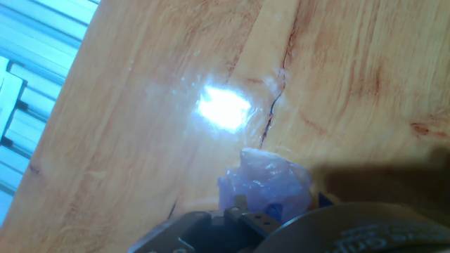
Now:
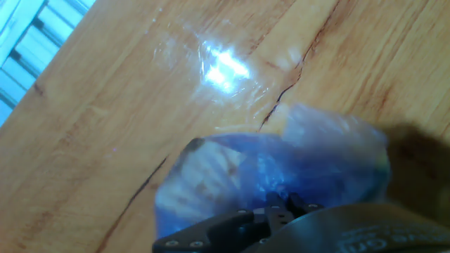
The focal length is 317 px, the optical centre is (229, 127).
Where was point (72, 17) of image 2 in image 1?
[53, 90]
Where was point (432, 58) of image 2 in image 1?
[412, 28]
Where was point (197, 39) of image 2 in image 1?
[174, 78]
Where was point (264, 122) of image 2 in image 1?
[263, 139]
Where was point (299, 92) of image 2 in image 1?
[289, 99]
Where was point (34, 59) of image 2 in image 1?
[26, 141]
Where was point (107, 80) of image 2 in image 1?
[98, 141]
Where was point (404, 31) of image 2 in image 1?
[374, 10]
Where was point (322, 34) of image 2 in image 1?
[294, 37]
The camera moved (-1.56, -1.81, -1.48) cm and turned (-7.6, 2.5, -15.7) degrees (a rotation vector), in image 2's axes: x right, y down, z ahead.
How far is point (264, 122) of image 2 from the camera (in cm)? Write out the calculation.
Match in image 1: (263, 139)
Lens distortion: small
Corrected for the turn = (263, 139) rotated by (7.6, -2.5, 15.7) degrees = (250, 104)
Shift in y = 104 - 122 = -18 px
Pixels from centre = 104 - 127 = -23 px
Depth = (focal length × move down - pixels from centre × move ahead) / shift = (317 × (-1.81) - (-23) × (-1.48)) / (-18) = (-573.77 - 34.04) / (-18) = -607.81 / (-18) = 33.8 cm
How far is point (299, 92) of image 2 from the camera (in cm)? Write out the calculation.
Match in image 1: (289, 99)
Lens distortion: small
Corrected for the turn = (289, 99) rotated by (7.6, -2.5, 15.7) degrees = (287, 73)
Shift in y = 73 - 92 = -19 px
Pixels from centre = 73 - 127 = -54 px
Depth = (focal length × move down - pixels from centre × move ahead) / shift = (317 × (-1.81) - (-54) × (-1.48)) / (-19) = (-573.77 - 79.92) / (-19) = -653.69 / (-19) = 34.4 cm
